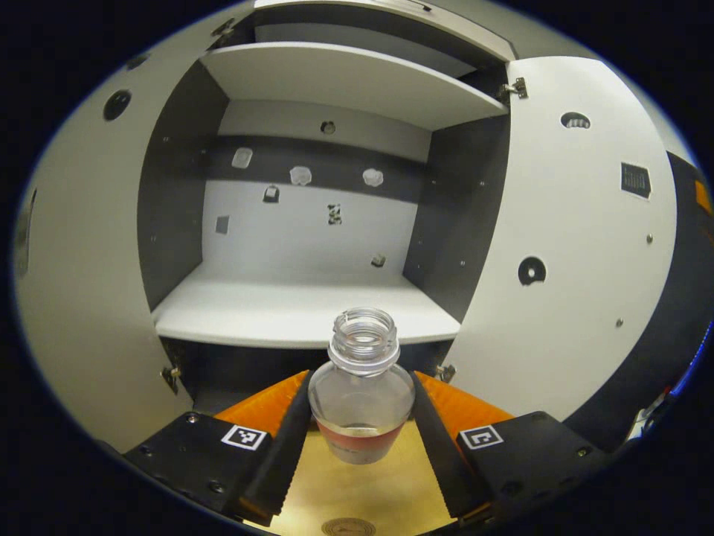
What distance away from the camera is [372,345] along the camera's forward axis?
0.091m

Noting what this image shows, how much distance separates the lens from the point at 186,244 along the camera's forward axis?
35.5 centimetres

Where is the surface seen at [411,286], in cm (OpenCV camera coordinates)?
(12.3, 4.7, 52.3)

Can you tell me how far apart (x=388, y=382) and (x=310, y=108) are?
555mm

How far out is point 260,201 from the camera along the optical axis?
453mm

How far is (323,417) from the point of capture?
0.101m

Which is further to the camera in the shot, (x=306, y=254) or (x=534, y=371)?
(x=306, y=254)

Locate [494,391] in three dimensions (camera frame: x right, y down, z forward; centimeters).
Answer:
(18.2, 18.7, 23.7)

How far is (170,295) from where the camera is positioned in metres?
0.291

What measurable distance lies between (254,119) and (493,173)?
47.8 cm

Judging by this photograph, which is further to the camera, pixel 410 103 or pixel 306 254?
pixel 306 254

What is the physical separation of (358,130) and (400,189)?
0.609 feet

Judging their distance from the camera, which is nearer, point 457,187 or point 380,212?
point 457,187

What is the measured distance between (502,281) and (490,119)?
1.091ft

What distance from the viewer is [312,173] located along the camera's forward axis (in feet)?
1.511

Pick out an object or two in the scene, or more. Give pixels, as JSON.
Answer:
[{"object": "round coaster", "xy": [348, 527]}, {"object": "wooden table", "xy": [364, 484]}]

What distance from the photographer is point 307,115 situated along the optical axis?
0.404m

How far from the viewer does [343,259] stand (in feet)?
1.802
